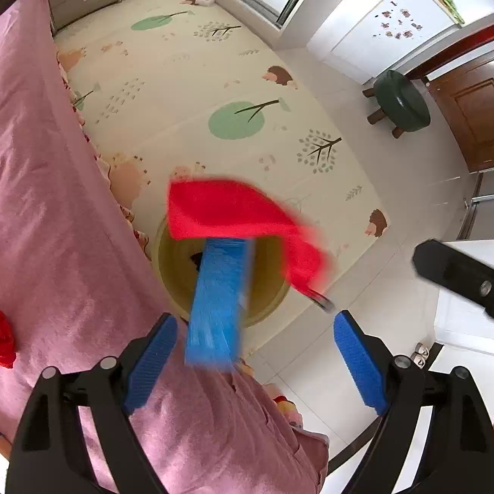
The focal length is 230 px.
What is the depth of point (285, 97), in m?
0.784
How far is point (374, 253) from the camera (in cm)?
91.3
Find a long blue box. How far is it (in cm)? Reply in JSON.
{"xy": [219, 300], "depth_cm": 21.6}
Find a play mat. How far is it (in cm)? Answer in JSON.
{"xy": [186, 80], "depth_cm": 66.3}
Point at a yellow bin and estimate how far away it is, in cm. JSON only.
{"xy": [270, 300], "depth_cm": 47.5}
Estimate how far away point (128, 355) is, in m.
0.075
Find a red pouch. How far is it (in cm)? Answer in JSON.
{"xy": [232, 213], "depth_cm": 19.0}
